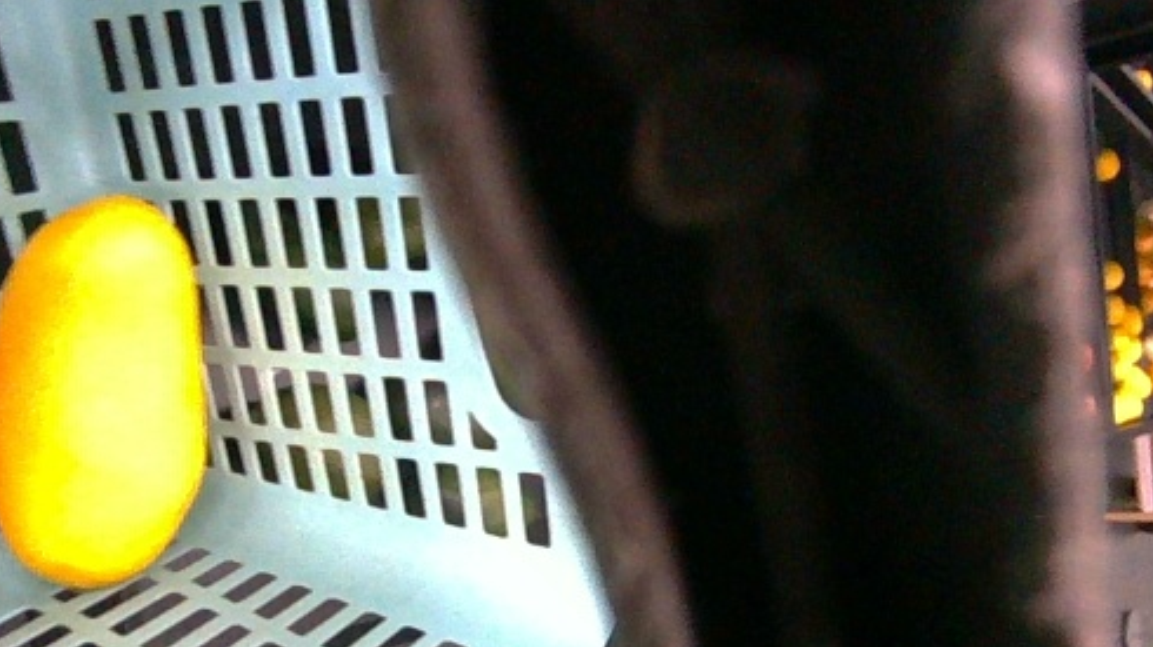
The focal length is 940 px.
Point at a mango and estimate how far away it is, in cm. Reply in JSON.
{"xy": [92, 391], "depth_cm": 26.9}
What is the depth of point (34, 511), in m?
0.27
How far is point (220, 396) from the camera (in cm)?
32.1
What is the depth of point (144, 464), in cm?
28.1
